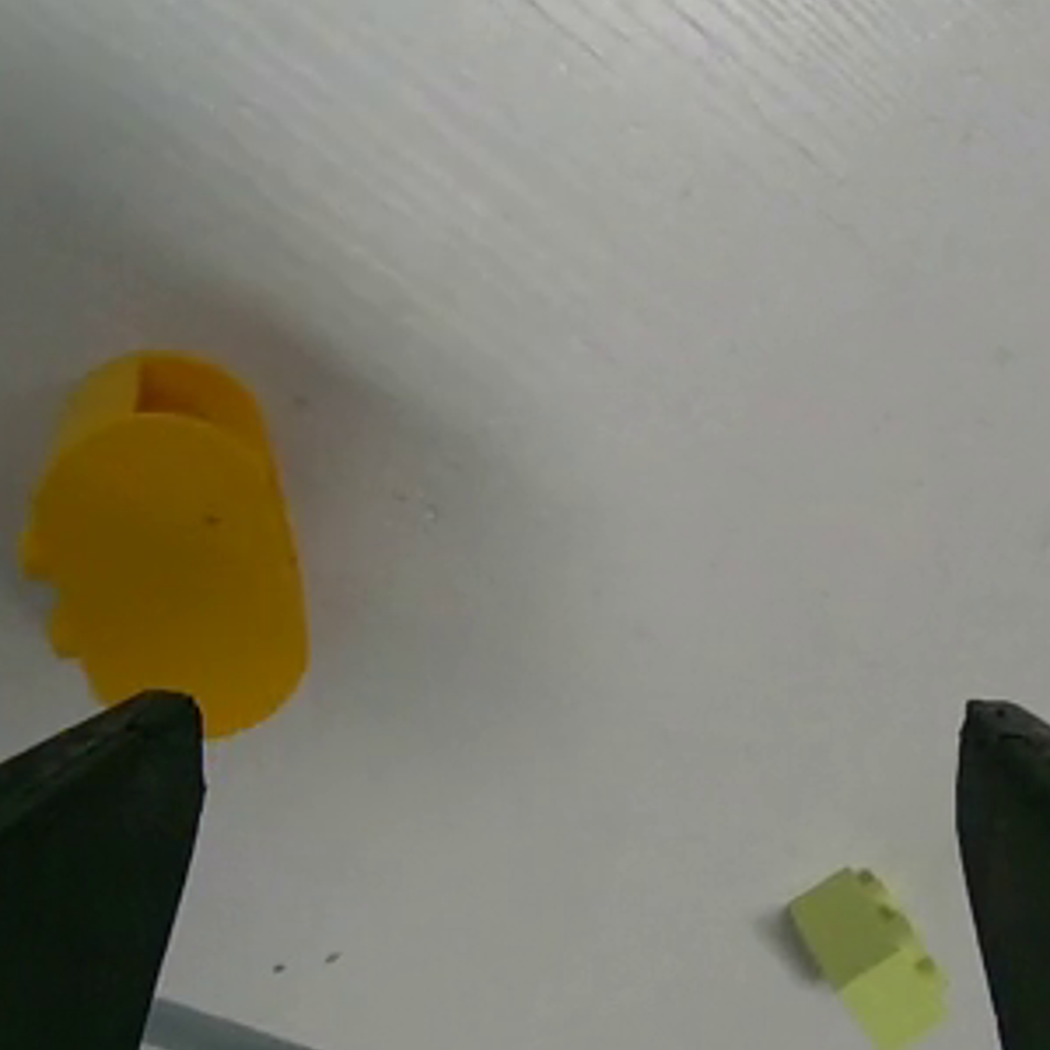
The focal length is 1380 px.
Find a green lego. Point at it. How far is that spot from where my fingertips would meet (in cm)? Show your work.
Where the fingertips would meet: pixel (571, 728), depth: about 14.9 cm
Green lego: pixel (852, 929), depth: about 33.4 cm
Forward = object depth - fingertip depth = 33.4 - 14.9 = 18.5 cm
Right of the fingertips: about 6.1 cm
Down from the fingertips: about 7.0 cm
Total distance = sqrt(forward^2 + right^2 + down^2) = sqrt(18.5^2 + 6.1^2 + 7.0^2) = 20.7 cm
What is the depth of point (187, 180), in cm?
23.2
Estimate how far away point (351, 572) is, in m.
0.274
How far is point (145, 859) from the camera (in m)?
0.134
